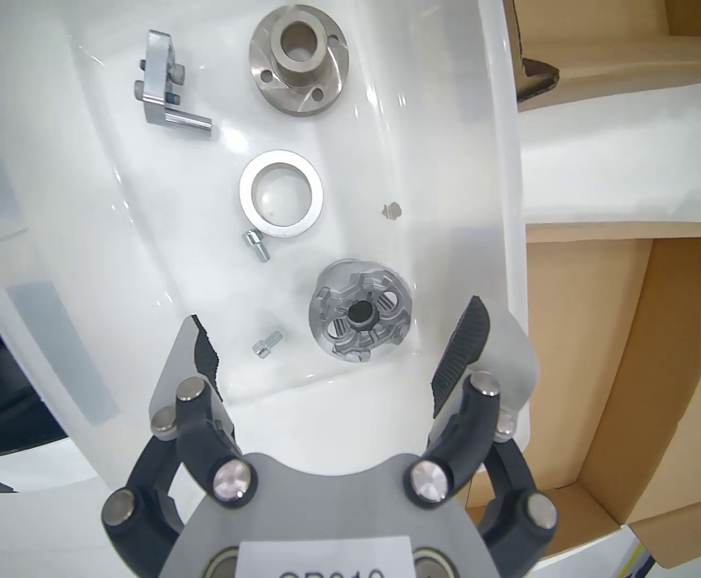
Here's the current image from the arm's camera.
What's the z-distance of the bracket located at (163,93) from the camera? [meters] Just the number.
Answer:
0.136
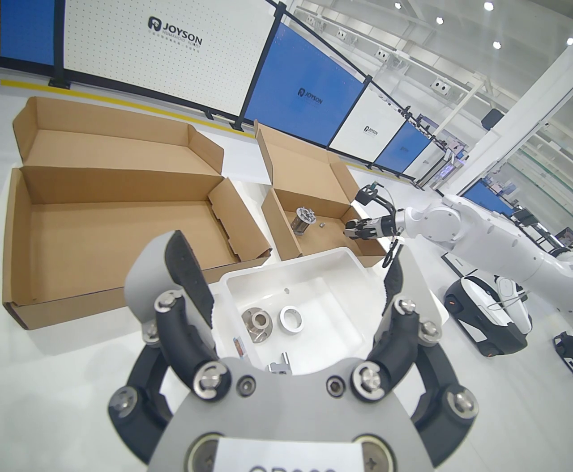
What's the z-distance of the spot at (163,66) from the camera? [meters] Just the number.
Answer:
1.348
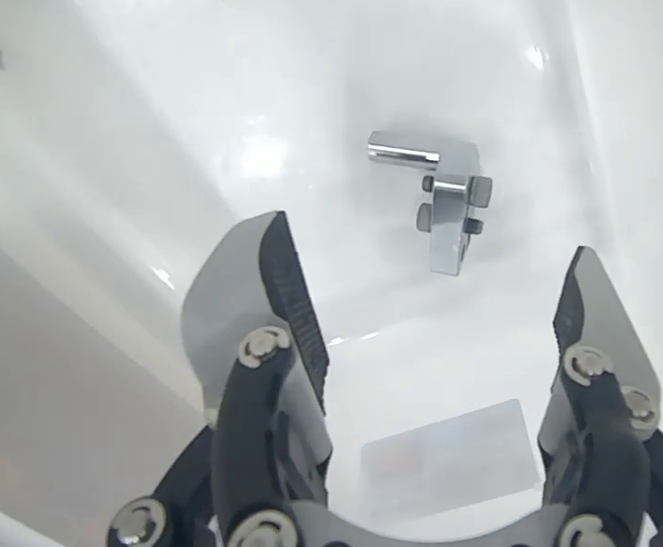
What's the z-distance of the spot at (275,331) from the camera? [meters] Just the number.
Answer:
0.098
